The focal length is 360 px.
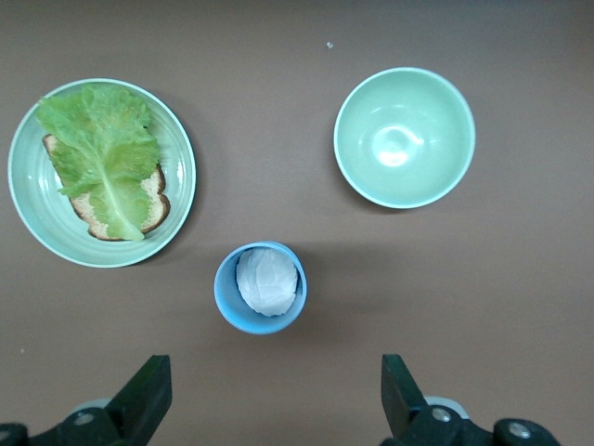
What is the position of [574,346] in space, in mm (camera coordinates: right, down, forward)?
(314, 136, 408)

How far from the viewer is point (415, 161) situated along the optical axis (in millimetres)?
384

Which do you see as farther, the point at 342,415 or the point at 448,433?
the point at 342,415

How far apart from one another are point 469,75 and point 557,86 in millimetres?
97

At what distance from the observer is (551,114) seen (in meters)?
0.39

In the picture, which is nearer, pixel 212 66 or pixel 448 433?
pixel 448 433

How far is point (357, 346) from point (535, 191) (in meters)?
0.27

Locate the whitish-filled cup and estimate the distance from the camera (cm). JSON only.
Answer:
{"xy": [261, 287], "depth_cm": 36.2}

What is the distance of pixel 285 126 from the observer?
398 mm

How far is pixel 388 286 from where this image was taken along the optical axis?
0.41 m

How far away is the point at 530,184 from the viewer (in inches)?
15.66

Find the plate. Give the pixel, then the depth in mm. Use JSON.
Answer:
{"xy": [177, 167], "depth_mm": 398}

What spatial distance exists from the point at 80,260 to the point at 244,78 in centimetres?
26.6

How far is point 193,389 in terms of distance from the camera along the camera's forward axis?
16.43 inches

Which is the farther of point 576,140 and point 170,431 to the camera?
point 170,431

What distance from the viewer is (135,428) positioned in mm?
118

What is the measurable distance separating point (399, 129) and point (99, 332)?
1.341ft

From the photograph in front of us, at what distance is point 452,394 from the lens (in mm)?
413

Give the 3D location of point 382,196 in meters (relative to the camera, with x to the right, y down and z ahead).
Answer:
(0.085, -0.031, 0.369)
